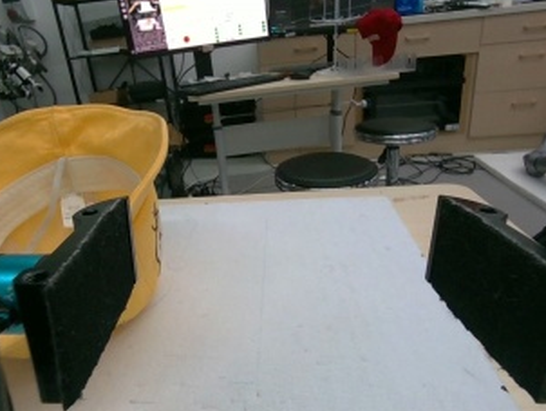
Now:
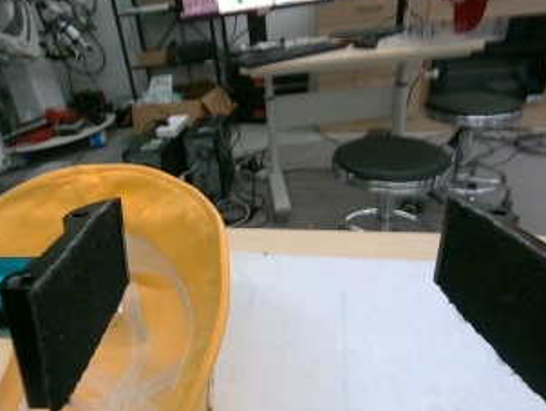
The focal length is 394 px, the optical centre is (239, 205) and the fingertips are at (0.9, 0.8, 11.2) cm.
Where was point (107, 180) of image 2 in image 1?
[77, 116]
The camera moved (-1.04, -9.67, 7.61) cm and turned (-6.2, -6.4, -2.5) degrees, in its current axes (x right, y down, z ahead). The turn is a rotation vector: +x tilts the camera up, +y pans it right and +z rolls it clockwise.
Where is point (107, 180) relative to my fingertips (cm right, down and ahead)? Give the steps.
In image 1: (77, 116)
Lens distortion: small
Without the rotation = (77, 116) rotated by (6.2, 6.4, 2.5) degrees = (127, 68)
Parallax in y = 68 - 180 = -112 px
Pixels from centre = 68 - 205 = -137 px
Depth = (focal length · move down - pixels from centre · move ahead) / parallax = (394 · (-9.67) - (-137) · 7.61) / (-112) = (-3809.98 - (-1042.57)) / (-112) = -2767.41 / (-112) = 24.7 cm
Right of the camera = (x - centre x) · depth / focal length = (107 - 239) · 24.7 / 394 = -8.3 cm
Down from the camera = (y - centre y) · depth / focal length = (180 - 205) · 24.7 / 394 = -1.6 cm
From the fingertips = (right, down, depth) - fingertips = (-8.3, -1.6, 24.7) - (0.9, 0.8, 11.2) = (-9.2, -2.4, 13.5) cm
Is that point where the fingertips would close? no
